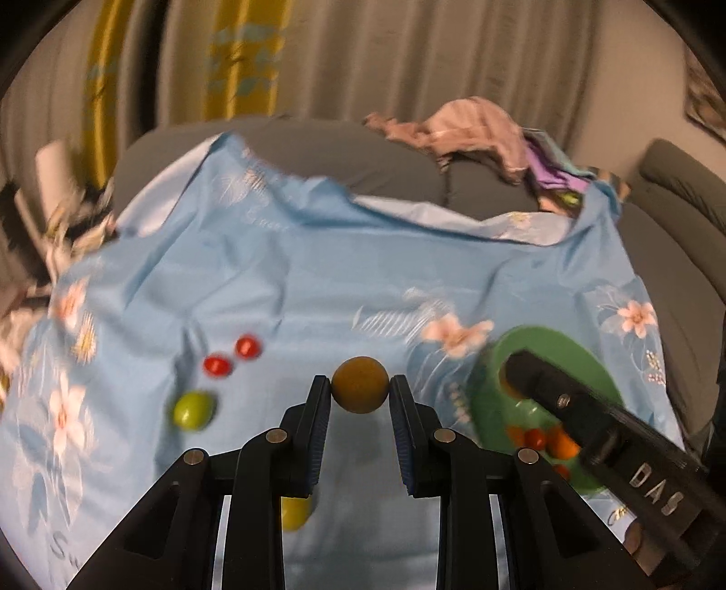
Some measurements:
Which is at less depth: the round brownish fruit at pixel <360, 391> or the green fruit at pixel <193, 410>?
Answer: The round brownish fruit
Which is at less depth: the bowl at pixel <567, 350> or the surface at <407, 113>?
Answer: The bowl at pixel <567, 350>
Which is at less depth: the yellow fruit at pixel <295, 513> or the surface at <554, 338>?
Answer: The yellow fruit at pixel <295, 513>
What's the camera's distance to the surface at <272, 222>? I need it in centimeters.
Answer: Roughly 50.6 centimeters
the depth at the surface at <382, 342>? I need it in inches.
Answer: Roughly 12.6 inches
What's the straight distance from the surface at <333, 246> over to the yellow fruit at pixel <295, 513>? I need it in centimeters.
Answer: Roughly 41.5 centimeters
